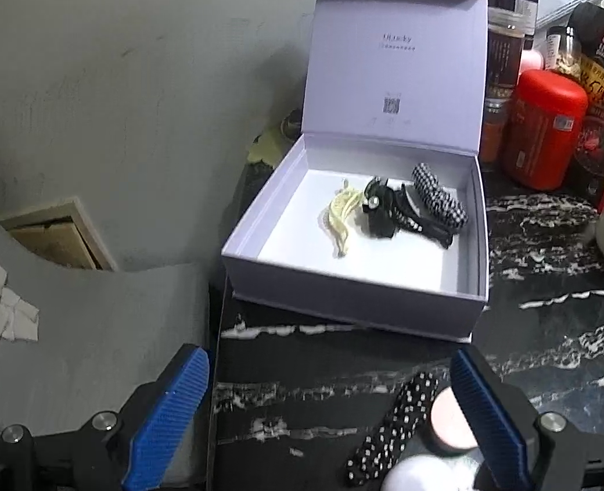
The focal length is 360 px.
Give me the range from the camera to the point at (494, 247). No need to be exact. 352 mm
Which is closer to where the photo was taken from, the point at (96, 368) or the point at (589, 254)? The point at (589, 254)
What is the direct line distance between the point at (494, 247) and the point at (548, 369)? No need to be exact. 153 mm
depth from camera for the point at (522, 339)
No need to be exact. 270 mm
Depth to the point at (85, 162), please. No need to be exact. 637 mm
Measure the point at (96, 368) to the point at (85, 162), straight line. No need to be exact. 416 mm
Let me check the distance from the point at (589, 254) to the point at (244, 35). No need to be exact. 583 mm
Is the distance from the camera to the point at (548, 369) smaller than the distance from the camera to the point at (244, 35)? (yes/no) Yes
